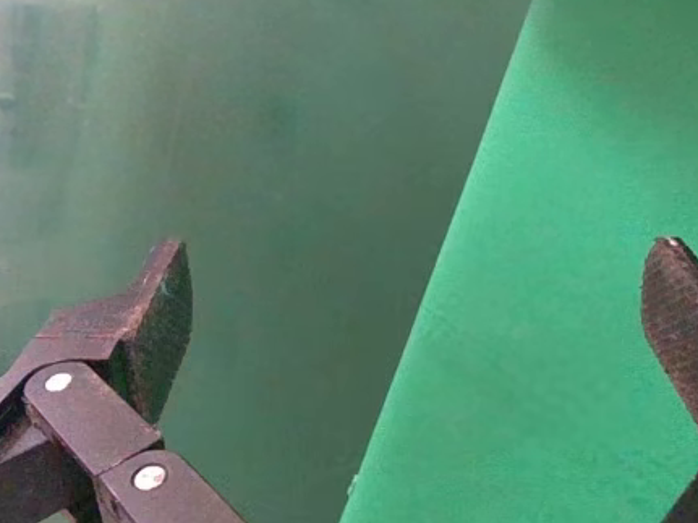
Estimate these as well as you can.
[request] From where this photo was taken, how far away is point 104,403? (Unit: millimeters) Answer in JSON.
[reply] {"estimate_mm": 105}
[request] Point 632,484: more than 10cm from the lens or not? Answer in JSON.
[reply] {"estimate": true}
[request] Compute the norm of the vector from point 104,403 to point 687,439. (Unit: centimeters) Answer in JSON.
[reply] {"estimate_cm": 24.2}
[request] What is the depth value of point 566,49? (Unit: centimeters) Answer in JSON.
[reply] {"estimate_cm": 28.3}
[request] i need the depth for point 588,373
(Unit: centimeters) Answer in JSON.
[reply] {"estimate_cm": 29.9}
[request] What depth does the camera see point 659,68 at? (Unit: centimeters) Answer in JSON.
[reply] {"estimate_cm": 25.7}
